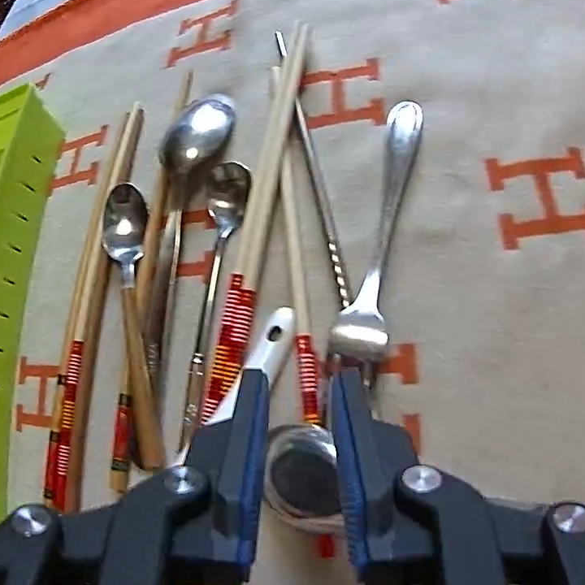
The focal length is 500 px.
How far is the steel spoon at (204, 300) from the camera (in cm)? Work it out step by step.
True span ≈ 11.4 cm
Edges: (184, 401), (232, 161)
Apparent span = √((232 - 184)² + (401 - 161)²) = 245 px
Depth = focal length · true span / apparent span = 500 · 11.4 / 245 = 23.3 cm
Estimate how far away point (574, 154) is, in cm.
19.1
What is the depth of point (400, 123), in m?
0.225
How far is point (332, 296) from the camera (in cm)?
20.7
